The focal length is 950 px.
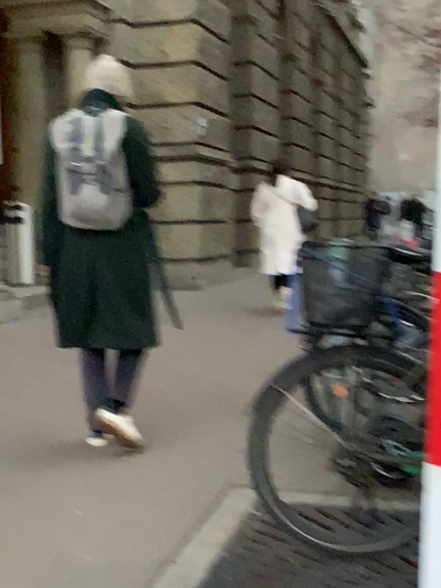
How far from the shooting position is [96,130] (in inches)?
167

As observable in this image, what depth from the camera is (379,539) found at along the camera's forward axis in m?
3.34

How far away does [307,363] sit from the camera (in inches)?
126

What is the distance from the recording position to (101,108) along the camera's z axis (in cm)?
435

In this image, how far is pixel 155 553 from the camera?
3.16 m

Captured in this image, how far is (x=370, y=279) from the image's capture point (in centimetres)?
309

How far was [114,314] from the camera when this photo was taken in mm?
4341

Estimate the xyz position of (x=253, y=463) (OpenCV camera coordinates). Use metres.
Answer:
(0.11, 0.56, 3.14)

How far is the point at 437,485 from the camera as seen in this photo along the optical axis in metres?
2.44

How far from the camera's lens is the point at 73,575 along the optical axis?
295cm
